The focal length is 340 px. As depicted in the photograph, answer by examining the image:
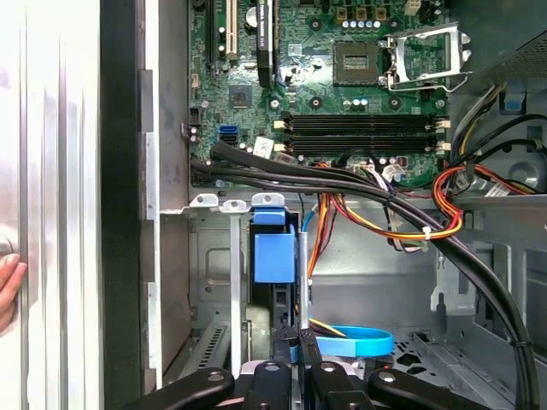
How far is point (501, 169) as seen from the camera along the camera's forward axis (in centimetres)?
32.8

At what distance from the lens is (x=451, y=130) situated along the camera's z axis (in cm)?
32.6

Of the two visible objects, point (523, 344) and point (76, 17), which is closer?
point (523, 344)

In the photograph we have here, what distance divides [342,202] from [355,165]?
0.057 meters

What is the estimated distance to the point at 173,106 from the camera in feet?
0.909

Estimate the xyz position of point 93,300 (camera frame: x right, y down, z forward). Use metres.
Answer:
(-0.183, 0.093, 0.341)

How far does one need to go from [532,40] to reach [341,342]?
0.236 meters

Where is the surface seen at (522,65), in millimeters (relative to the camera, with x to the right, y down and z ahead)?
(196, -113, 264)

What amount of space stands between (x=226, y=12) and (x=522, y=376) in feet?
1.177

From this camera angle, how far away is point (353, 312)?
0.337 metres

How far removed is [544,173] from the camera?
32.5 centimetres

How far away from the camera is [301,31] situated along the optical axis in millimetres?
320

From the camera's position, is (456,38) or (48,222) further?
(48,222)

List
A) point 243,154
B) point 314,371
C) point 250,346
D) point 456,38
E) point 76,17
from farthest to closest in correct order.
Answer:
point 76,17
point 456,38
point 243,154
point 250,346
point 314,371

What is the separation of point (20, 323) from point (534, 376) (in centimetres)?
43.6

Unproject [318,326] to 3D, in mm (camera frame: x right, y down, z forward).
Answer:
(30, 79, 227)

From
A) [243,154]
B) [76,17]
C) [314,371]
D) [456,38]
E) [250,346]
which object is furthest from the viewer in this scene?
[76,17]

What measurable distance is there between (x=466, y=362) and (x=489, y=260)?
101 mm

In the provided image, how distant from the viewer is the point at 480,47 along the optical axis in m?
0.277

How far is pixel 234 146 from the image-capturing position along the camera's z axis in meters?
0.318

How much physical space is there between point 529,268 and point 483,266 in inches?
1.10

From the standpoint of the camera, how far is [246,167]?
0.841ft
